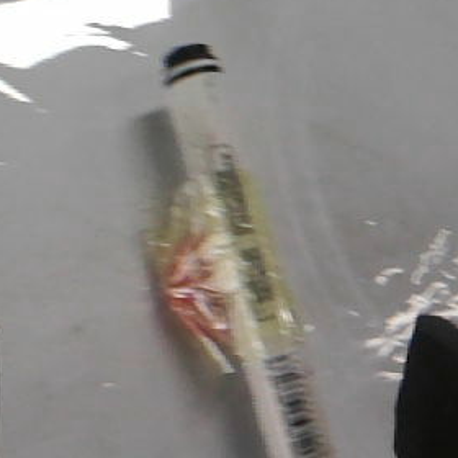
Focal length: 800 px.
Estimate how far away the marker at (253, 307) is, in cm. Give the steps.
True span ≈ 1.5 cm
Edges: (229, 315), (290, 296)
Apparent span = √((290 − 229)² + (315 − 296)²) = 64 px
Distance from the camera = focal length × true span / apparent span = 800 × 1.5 / 64 = 18.8 cm
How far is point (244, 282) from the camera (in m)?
0.188
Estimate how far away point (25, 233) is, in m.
0.204
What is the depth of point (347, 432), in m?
0.215
